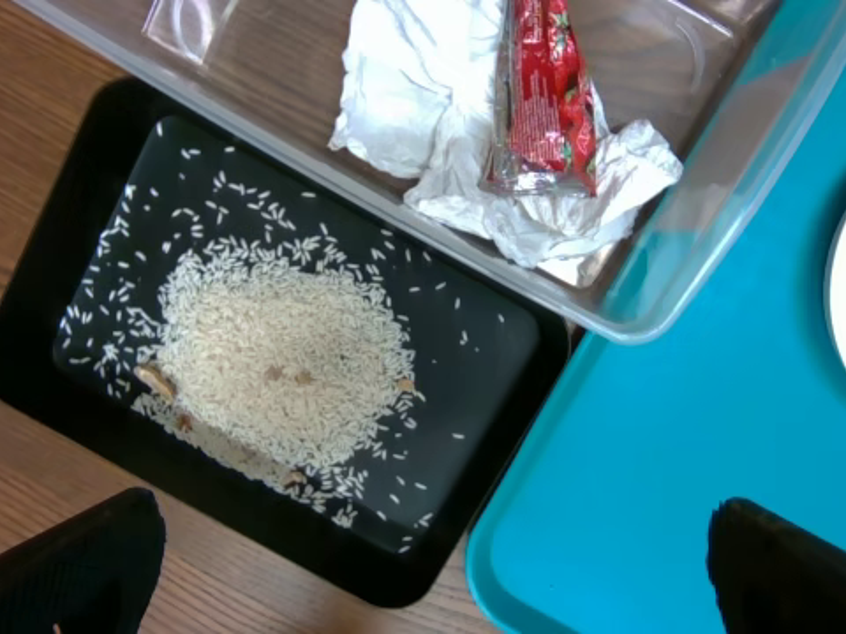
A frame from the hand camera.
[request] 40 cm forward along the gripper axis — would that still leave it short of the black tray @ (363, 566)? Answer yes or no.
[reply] No.
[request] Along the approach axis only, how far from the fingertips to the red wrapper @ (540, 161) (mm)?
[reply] 192 mm.
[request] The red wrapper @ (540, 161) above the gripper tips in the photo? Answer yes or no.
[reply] Yes.
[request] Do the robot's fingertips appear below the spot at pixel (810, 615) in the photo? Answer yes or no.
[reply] No.
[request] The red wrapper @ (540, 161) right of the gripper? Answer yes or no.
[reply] Yes.
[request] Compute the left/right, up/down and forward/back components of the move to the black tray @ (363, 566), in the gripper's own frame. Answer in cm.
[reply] 4.4 cm left; 20.3 cm down; 16.4 cm forward.
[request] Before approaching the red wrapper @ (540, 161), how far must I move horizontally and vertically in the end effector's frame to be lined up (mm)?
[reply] 45 mm right; 23 mm up.
